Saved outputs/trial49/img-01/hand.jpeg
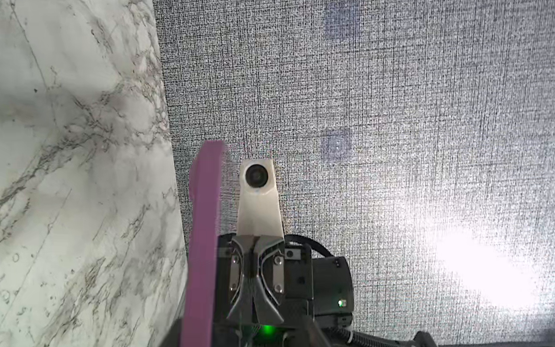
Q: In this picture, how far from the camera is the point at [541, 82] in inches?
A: Around 26.4 inches.
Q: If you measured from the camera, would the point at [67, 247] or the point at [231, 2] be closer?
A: Closer: the point at [67, 247]
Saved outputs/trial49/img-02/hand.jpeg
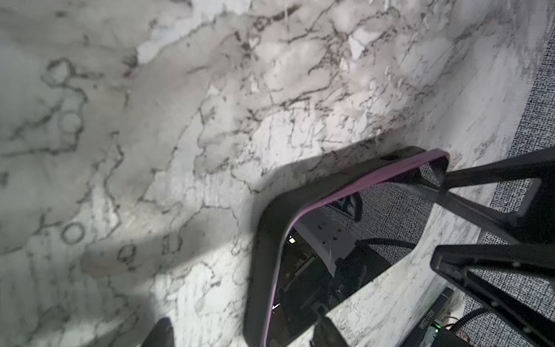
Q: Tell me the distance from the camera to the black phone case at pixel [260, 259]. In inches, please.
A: Depth: 4.7 inches.
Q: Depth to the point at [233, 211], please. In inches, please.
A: Close to 4.2 inches.
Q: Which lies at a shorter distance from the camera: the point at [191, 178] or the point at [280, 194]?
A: The closer one is the point at [191, 178].
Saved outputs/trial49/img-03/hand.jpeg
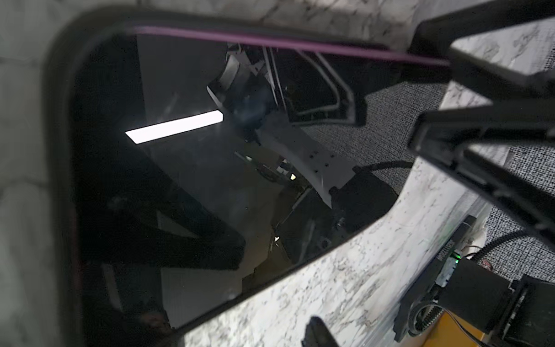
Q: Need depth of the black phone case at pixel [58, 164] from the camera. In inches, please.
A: About 2.0 inches from the camera.
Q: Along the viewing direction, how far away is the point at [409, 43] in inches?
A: About 5.5 inches from the camera.
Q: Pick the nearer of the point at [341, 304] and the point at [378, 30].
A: The point at [378, 30] sits closer.
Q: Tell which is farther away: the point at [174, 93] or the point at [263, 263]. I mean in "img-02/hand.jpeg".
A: Looks like the point at [263, 263].
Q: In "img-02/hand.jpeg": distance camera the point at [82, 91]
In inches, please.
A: The camera is 2.4 inches from the point at [82, 91].
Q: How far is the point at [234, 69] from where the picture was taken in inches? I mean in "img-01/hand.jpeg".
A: Depth: 24.0 inches.
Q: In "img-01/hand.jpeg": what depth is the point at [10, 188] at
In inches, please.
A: That's 7.3 inches.
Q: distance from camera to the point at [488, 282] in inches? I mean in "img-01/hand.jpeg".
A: 31.1 inches from the camera.
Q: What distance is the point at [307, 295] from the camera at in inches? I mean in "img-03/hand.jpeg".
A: 6.3 inches or so.
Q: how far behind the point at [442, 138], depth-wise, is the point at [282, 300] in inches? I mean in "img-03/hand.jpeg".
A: The point at [282, 300] is 1.5 inches farther back.
